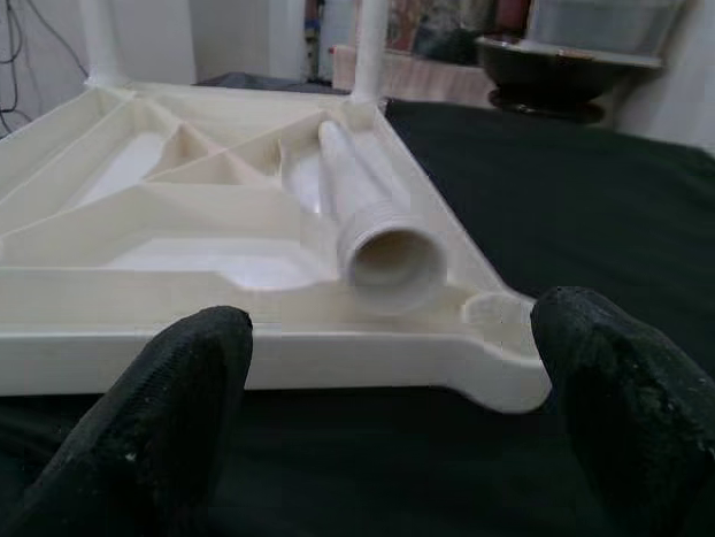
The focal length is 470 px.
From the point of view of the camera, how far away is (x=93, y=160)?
0.32 meters

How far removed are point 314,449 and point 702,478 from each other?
0.402 ft

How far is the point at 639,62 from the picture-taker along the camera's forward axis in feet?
2.57

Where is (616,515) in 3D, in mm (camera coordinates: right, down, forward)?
(39, 37, 71)

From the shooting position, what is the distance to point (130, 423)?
6.1 cm

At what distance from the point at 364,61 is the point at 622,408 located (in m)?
0.48

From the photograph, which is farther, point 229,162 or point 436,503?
point 229,162

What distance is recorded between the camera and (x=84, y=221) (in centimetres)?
22.4

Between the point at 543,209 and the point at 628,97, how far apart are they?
0.71 meters

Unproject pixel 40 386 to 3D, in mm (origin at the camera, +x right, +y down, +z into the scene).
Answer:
(-113, 42, 166)

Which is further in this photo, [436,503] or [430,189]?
[430,189]

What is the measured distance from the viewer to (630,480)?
6.9 cm

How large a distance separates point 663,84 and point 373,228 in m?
0.94

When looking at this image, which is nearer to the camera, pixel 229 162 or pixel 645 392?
pixel 645 392

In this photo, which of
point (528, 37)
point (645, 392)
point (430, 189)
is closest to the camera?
point (645, 392)

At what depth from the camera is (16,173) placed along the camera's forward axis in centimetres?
27.7

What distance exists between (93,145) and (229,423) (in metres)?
0.31

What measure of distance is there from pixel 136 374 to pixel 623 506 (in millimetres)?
75

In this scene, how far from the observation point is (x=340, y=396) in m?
0.18

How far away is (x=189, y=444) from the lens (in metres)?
0.07

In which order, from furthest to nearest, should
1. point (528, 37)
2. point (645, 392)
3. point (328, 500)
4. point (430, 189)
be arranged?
point (528, 37) → point (430, 189) → point (328, 500) → point (645, 392)

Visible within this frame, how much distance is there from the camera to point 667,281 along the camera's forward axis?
0.29m

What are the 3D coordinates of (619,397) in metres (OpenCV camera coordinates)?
(0.039, 0.019, 0.071)
